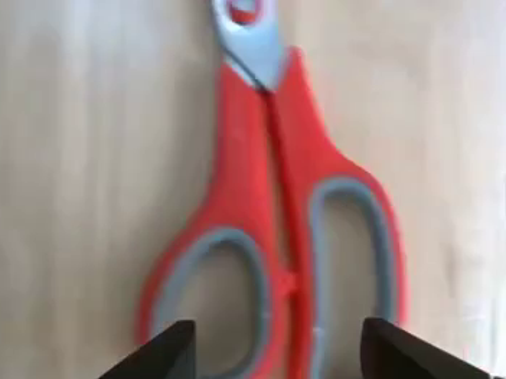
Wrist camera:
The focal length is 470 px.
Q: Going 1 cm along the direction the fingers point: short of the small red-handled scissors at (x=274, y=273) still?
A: Yes
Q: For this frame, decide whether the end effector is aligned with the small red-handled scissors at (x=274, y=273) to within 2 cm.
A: Yes
